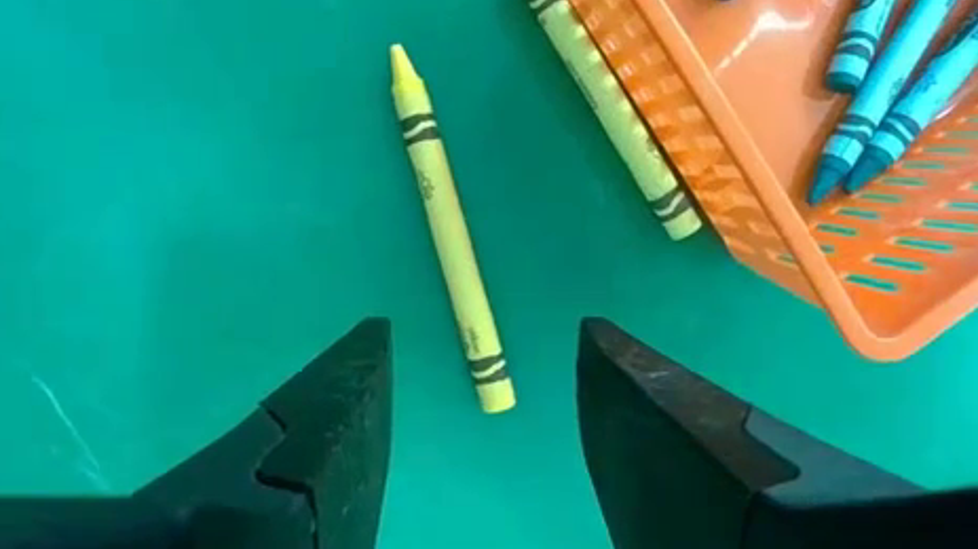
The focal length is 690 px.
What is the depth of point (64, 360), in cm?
16.4
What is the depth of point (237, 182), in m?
0.168
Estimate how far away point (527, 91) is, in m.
0.174
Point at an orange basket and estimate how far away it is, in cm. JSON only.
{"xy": [898, 254], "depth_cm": 14.3}
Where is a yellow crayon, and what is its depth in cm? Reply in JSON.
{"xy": [482, 343], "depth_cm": 16.6}
